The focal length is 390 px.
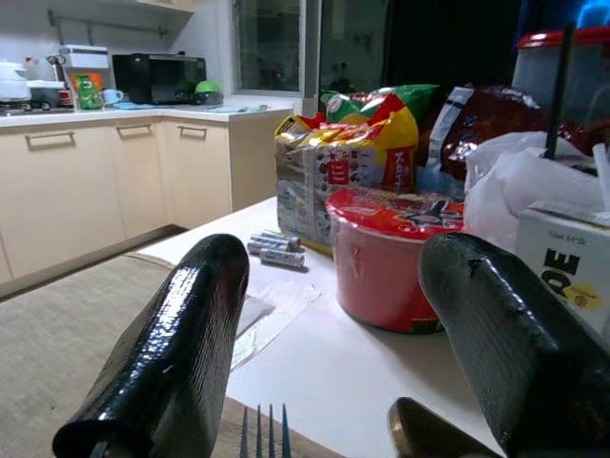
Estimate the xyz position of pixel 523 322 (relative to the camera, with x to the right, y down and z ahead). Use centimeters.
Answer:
(3.6, 1.6, 6.2)

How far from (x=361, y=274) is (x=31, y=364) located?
0.748 feet

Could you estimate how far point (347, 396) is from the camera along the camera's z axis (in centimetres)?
22.9

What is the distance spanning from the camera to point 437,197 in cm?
33.1

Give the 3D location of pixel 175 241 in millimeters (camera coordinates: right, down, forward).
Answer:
(-145, 20, 433)

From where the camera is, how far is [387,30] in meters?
0.481

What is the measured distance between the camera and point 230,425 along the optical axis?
0.679 feet

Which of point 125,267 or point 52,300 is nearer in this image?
point 52,300

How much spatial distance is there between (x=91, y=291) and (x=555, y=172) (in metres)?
0.350

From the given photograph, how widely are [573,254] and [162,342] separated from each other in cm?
19.6

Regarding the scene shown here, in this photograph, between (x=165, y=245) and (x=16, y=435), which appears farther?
(x=165, y=245)

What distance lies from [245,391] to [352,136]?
248 millimetres

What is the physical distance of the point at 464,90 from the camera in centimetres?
34.3

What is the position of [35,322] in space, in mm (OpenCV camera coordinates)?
(-201, 74, 285)

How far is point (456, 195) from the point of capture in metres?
0.341

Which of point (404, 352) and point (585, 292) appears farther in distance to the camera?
point (404, 352)

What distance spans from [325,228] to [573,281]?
244 millimetres

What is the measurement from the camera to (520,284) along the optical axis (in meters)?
0.069

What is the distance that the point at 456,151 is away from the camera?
34.1 centimetres

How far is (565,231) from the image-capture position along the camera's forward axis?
18.3cm

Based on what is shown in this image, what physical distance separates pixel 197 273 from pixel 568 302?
0.195m

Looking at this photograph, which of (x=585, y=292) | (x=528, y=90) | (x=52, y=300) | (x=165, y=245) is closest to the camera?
(x=585, y=292)

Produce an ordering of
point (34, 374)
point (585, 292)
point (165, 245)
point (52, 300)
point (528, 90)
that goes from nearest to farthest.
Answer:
point (585, 292) < point (34, 374) < point (52, 300) < point (528, 90) < point (165, 245)
